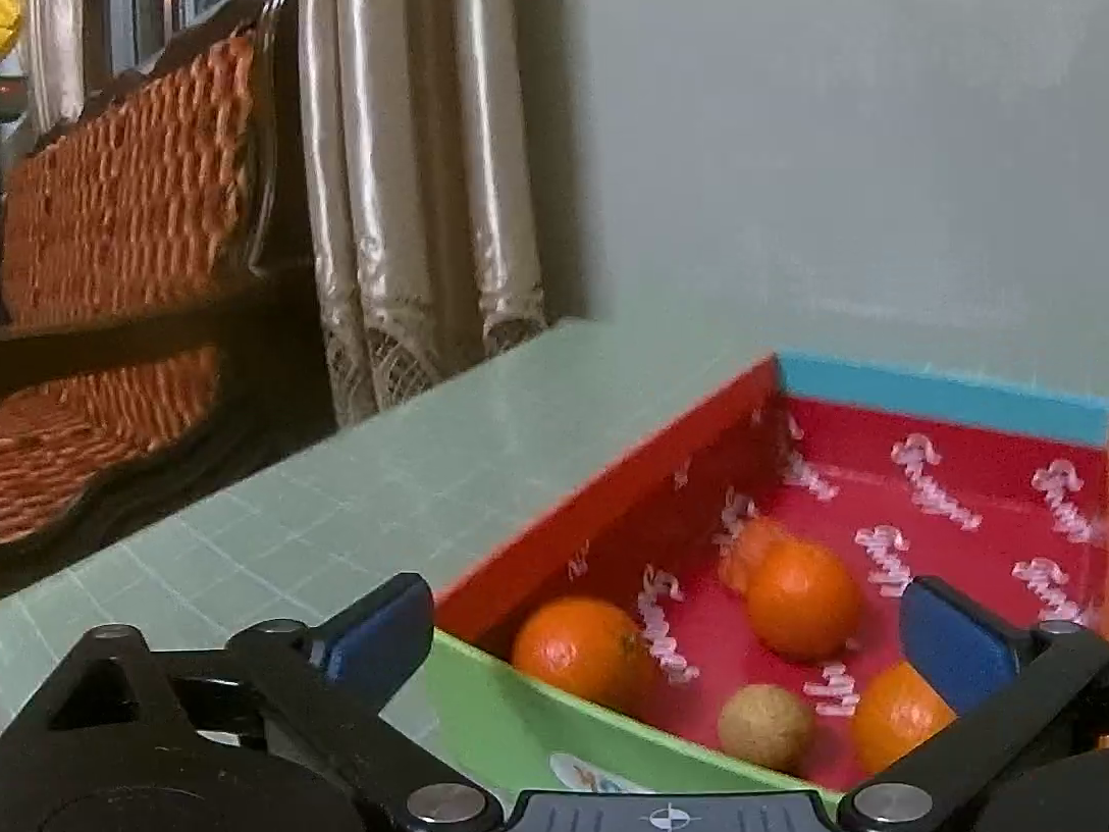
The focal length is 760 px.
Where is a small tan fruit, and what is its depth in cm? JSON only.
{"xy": [763, 723], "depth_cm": 18.4}
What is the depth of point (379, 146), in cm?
58.4
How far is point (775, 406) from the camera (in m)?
0.36
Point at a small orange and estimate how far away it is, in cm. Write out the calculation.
Position in the image: (577, 645)
Edges: (525, 622), (651, 674)
Size in the image = sqrt((651 - 525)^2 + (674 - 622)^2) = 136 px
True size ≈ 3.8 cm
Depth = focal length * true size / size in the image = 760 * 3.8 / 136 = 21.2 cm
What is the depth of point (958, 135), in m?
0.50
